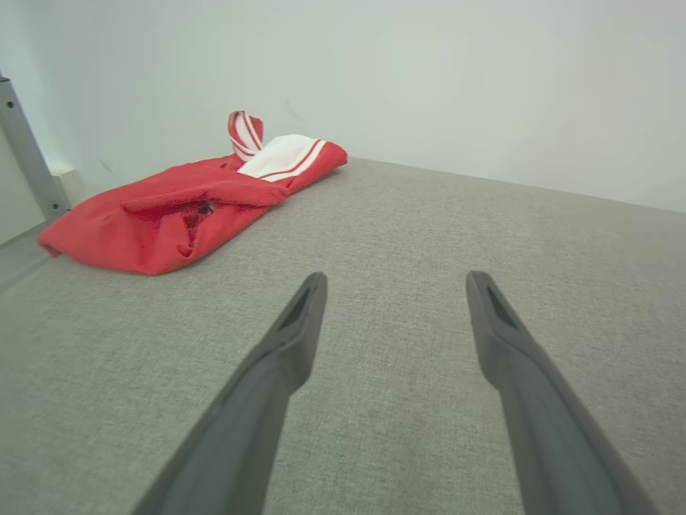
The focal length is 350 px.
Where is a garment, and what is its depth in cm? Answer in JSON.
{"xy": [155, 222], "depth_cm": 27.9}
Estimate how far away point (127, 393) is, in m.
0.190
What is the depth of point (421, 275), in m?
0.273
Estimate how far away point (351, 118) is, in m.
0.638
